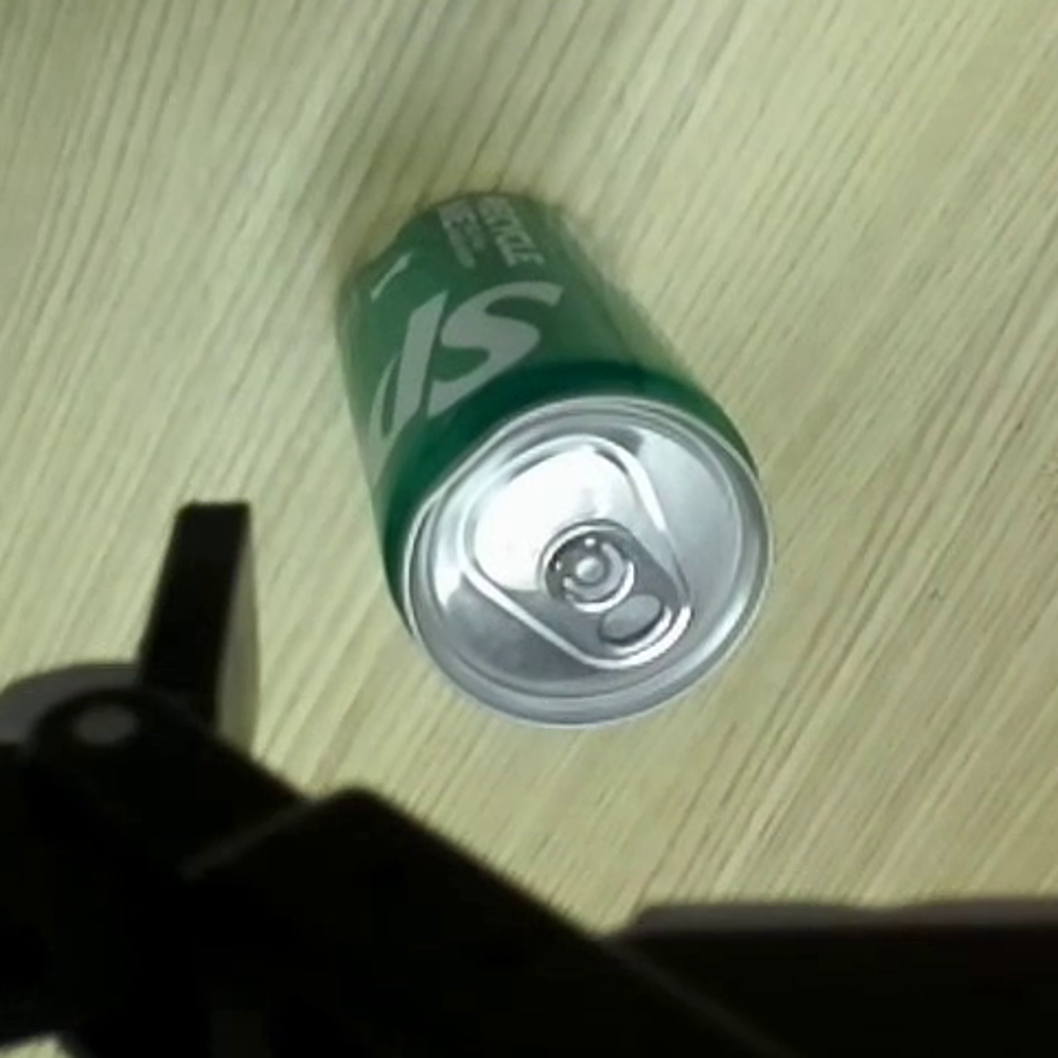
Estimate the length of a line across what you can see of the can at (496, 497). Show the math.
Real size ~ 5.3 cm
Edge pixels: (389, 585), (674, 354)
Size in the image = sqrt((674 - 389)**2 + (585 - 354)**2) = 367 px
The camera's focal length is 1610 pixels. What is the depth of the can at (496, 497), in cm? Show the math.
Depth = focal length * real size / size in the image = 1610 * 5.3 / 367 = 23.3 cm
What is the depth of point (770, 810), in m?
0.376
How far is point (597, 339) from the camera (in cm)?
23.5
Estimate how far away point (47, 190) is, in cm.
30.9
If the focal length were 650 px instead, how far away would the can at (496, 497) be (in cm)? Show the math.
Depth = focal length * real size / size in the image = 650 * 5.3 / 367 = 9.4 cm
